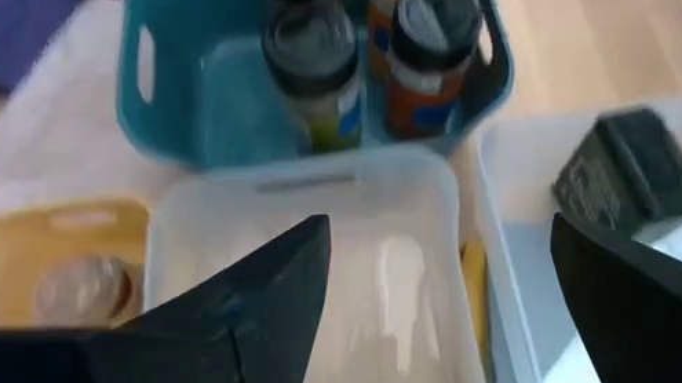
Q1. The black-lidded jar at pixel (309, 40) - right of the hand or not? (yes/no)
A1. No

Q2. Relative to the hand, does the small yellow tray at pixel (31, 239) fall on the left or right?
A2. Left

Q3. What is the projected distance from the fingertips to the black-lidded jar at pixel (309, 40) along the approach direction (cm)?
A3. ~11.7 cm

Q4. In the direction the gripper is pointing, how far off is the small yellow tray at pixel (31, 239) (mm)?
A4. ~108 mm

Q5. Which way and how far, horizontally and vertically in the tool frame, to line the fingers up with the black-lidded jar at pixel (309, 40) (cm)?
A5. 5.2 cm left, then 3.5 cm up

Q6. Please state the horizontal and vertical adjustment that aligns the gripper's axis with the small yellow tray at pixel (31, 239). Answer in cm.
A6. 20.4 cm left, then 6.5 cm down

